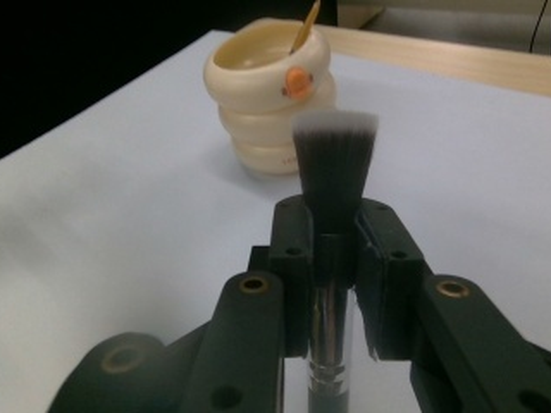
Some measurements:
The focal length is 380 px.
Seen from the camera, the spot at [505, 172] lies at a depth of 10.4 inches.
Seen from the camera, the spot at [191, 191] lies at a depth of 13.6 inches.
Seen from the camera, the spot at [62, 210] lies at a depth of 15.0 inches.
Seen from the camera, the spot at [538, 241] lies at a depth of 8.7 inches.
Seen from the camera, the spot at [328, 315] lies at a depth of 3.3 inches.
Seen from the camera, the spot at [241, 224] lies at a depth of 11.8 inches.
